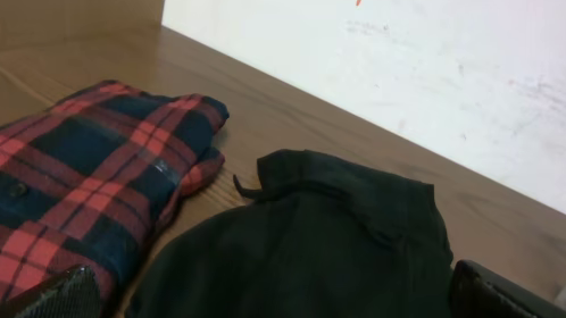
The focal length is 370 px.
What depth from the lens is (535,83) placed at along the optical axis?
522 millimetres

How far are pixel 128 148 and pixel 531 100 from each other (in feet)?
1.761

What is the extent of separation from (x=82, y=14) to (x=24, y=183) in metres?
0.415

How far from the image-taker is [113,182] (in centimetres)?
26.1

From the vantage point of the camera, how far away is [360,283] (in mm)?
262

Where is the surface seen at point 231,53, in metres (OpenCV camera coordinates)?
(-0.098, -0.197, 0.683)

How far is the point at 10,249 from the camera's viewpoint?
0.674 ft

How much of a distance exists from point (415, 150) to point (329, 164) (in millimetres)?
250

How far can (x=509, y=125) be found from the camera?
555 mm

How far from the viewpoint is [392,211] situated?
0.362 metres

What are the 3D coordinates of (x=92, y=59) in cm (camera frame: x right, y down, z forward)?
(-27.4, -14.3, 51.2)

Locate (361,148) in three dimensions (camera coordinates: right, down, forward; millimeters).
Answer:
(112, -16, 535)

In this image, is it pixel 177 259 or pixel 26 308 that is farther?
pixel 177 259

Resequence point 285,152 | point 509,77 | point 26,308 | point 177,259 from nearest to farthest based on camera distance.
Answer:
point 26,308 < point 177,259 < point 285,152 < point 509,77

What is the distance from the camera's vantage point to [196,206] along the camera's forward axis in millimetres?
340

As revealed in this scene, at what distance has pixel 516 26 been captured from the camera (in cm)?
50.5

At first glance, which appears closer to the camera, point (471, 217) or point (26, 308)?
point (26, 308)

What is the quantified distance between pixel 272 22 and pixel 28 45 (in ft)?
1.218

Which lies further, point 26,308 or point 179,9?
point 179,9

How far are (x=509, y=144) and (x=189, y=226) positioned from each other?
495 millimetres

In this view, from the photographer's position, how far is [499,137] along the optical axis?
56.7cm

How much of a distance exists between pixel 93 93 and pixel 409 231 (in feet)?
1.075

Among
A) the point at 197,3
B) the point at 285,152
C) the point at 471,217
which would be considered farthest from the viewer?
the point at 197,3
